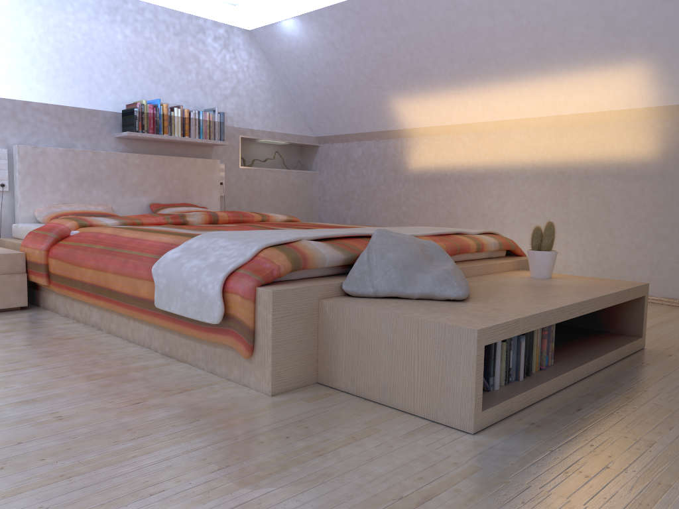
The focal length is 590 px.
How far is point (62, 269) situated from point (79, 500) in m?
2.07

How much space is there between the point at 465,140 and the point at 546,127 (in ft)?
2.32

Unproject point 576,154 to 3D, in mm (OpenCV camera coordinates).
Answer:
(1735, -735, 4304)

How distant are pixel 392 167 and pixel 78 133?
269cm

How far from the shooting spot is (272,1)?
501 centimetres

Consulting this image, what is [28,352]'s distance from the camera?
245cm

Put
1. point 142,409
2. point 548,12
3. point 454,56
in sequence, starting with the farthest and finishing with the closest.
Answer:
point 454,56 > point 548,12 > point 142,409

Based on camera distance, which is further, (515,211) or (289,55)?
(289,55)

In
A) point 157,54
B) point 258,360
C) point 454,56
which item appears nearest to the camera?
point 258,360

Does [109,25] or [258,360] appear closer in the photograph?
[258,360]

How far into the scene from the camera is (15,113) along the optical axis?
13.4ft

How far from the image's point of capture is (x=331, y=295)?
2.13m

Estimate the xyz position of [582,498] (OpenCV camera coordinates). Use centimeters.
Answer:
(55, 55, 132)

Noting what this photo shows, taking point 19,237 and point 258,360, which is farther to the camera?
point 19,237

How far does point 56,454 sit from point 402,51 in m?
3.99

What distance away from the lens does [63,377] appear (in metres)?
2.13

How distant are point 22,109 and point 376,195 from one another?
3038mm

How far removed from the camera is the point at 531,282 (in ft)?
8.69

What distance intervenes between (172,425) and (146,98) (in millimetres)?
3696

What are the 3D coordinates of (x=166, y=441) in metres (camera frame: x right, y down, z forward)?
(-0.47, 0.50, 1.59)

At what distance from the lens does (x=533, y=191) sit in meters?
4.55

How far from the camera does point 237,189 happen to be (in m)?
5.46

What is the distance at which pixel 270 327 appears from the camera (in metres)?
1.95
